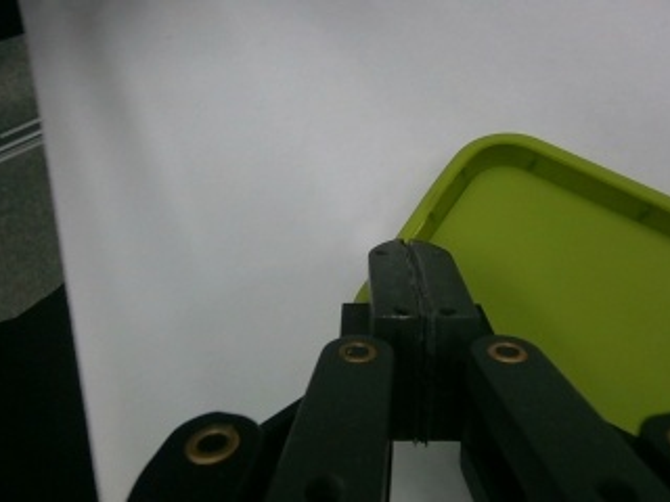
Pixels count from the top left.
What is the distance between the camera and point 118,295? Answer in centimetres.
About 13.4 cm.
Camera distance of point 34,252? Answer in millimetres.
About 854 mm.
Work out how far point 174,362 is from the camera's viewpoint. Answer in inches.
About 4.8 in.
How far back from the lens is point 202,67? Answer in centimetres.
About 17.2 cm.
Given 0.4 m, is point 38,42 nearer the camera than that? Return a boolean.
True
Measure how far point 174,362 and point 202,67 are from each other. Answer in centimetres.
About 10.9 cm.
